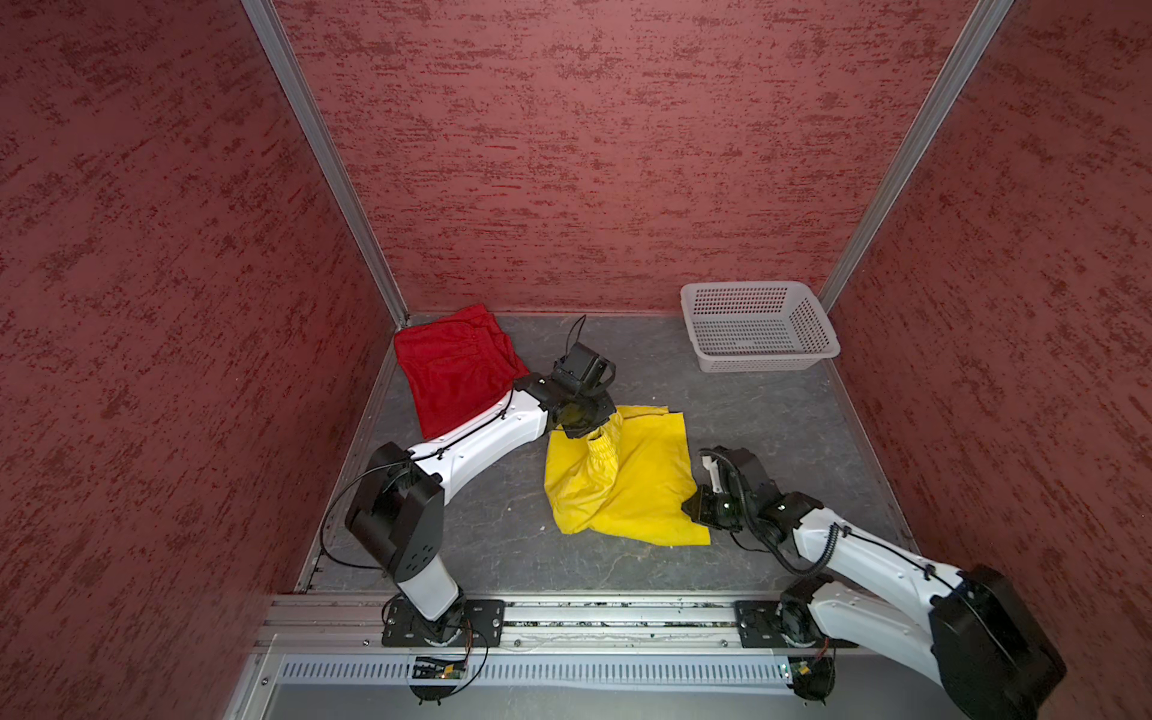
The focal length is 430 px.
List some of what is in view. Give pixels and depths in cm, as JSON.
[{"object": "white plastic laundry basket", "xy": [783, 326], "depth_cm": 121.2}, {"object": "white slotted cable duct", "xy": [482, 674], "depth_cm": 71.2}, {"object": "aluminium front rail", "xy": [294, 623], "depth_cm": 76.2}]
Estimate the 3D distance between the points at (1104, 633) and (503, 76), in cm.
123.1
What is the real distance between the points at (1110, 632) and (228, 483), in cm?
125.7
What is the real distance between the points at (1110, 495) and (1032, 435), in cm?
11.4
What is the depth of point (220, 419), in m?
0.66
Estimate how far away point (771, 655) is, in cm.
72.5
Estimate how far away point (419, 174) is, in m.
0.95
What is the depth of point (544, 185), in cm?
96.6
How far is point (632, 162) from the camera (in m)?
0.92
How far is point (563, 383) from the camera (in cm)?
67.0
